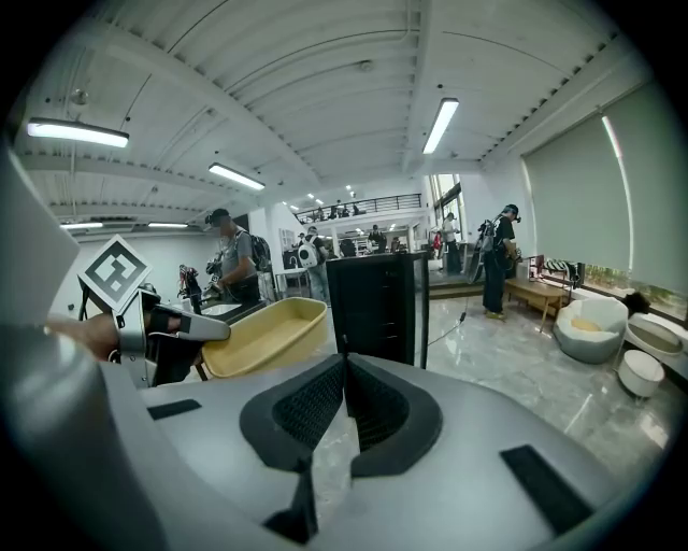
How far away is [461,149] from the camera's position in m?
2.36

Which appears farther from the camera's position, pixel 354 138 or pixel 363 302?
pixel 354 138

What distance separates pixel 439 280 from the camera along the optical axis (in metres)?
3.29

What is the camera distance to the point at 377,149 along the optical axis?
8.403ft

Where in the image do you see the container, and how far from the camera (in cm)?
(263, 334), 24.3 cm

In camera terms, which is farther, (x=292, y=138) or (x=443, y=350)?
(x=292, y=138)

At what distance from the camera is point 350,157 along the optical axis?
280.0 cm

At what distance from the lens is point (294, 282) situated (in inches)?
166.51

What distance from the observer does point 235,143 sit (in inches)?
67.16

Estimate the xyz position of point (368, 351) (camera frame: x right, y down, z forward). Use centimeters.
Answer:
(13.0, 44.7, 88.6)

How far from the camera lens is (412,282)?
72.5cm

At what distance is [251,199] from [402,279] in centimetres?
447.3

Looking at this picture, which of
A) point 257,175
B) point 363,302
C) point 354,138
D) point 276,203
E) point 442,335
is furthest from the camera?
point 276,203

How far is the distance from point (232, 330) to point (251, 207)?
4.86 metres

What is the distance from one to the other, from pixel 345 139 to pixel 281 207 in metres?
2.88

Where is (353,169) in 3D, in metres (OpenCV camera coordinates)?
(0.168, -2.375, 3.299)

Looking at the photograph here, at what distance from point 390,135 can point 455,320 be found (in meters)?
3.07

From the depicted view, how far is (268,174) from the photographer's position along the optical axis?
112.10 inches
